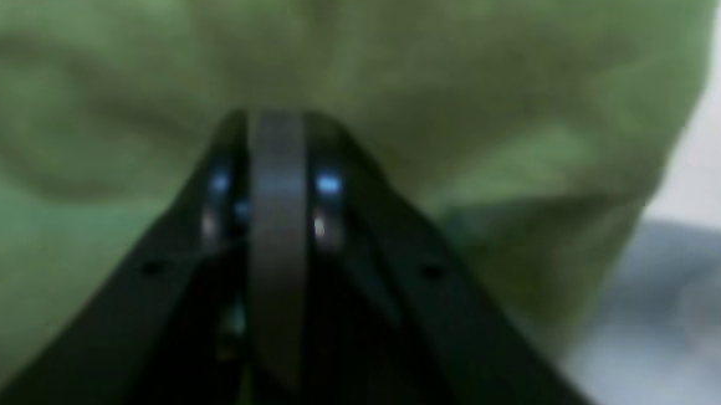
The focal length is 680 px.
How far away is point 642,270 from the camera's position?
107 millimetres

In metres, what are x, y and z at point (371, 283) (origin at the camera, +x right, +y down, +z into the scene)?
(0.001, 0.010, 0.084)

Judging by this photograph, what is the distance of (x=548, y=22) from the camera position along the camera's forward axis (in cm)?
10.9

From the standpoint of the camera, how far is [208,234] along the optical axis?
8.7cm

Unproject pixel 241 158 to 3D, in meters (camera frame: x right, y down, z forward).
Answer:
(-0.018, -0.007, 0.102)

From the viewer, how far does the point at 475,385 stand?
6.6cm

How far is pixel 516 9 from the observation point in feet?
0.36

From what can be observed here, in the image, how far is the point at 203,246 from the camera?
8.4cm

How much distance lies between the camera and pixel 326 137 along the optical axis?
10.2 cm

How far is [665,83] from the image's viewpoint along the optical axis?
4.09 inches

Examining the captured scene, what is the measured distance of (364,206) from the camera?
0.09 m
